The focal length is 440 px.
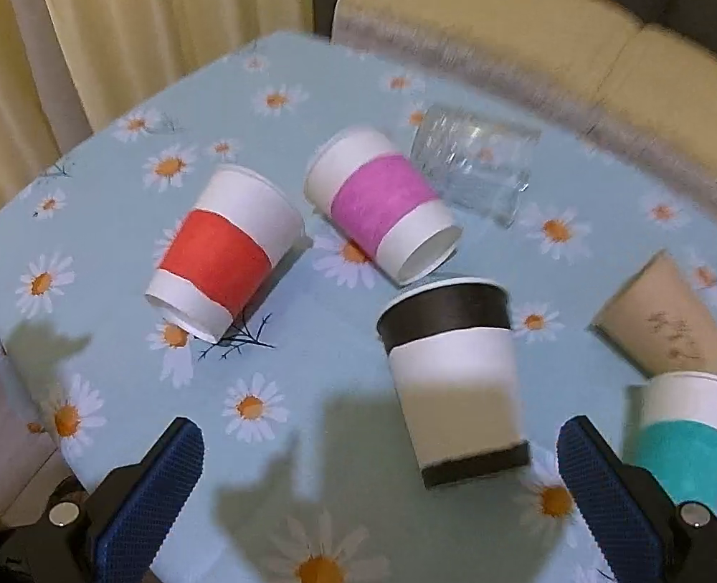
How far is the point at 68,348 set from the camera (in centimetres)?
26.1

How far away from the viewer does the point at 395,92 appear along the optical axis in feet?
1.411

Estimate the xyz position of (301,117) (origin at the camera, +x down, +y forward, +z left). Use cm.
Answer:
(-17.0, 40.4, 5.6)

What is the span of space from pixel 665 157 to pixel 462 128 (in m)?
0.484

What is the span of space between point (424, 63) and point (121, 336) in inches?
28.26

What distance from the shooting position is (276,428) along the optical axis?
23.5cm

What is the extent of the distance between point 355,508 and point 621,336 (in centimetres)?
18.7

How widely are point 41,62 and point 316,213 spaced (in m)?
0.690

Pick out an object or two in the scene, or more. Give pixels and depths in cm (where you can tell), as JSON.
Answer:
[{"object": "teal-banded cup", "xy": [691, 432], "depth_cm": 16.4}, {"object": "black-banded cup", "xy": [454, 378], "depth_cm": 19.0}, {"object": "brown cup", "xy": [666, 318], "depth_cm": 21.0}, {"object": "pink-banded cup", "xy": [383, 203], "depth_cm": 25.6}, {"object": "clear glass", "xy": [472, 163]}, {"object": "red-banded cup", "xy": [225, 267], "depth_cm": 23.6}]

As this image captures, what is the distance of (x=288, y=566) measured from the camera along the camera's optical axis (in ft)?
0.626

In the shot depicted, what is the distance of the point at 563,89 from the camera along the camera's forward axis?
0.607 metres

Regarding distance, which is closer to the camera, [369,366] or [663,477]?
[663,477]

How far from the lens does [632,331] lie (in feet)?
0.739

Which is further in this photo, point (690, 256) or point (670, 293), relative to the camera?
point (690, 256)

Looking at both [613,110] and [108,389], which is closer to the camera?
[108,389]

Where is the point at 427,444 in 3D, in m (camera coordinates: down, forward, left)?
(0.070, 0.192, -0.031)

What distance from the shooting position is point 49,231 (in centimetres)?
32.7

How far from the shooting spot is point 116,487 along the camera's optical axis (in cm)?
7.6
